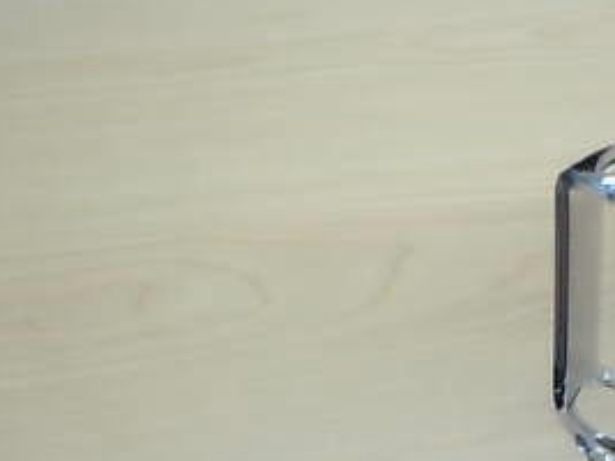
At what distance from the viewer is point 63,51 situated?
1.836 feet

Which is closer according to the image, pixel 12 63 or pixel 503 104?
pixel 503 104

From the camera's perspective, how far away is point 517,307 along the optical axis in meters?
0.353

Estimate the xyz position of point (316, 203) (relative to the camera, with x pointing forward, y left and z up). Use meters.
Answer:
(0.417, -0.004, 0.011)

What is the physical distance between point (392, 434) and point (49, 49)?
336 millimetres

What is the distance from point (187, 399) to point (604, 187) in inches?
6.16

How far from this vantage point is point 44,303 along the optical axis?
1.230 ft

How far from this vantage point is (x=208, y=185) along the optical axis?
1.426 ft

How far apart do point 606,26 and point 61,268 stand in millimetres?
321

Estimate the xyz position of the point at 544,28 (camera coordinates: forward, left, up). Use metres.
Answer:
(0.552, -0.127, 0.108)

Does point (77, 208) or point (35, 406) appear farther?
point (77, 208)

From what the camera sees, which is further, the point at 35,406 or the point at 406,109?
the point at 406,109

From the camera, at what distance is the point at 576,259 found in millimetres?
252

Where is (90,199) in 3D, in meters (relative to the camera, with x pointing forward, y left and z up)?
(0.432, 0.086, 0.012)

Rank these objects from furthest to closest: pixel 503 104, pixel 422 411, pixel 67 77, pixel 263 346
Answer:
1. pixel 67 77
2. pixel 503 104
3. pixel 263 346
4. pixel 422 411

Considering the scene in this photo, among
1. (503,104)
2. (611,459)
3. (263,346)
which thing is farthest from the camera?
(503,104)

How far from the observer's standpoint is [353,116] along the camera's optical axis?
480mm

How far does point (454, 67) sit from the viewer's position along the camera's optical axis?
518mm

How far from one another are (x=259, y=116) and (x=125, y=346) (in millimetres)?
167

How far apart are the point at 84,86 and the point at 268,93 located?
9.0cm

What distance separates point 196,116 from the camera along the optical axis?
48.9 cm

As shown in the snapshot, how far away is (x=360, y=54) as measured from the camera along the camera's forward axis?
538 millimetres

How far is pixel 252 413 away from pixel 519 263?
0.384 feet
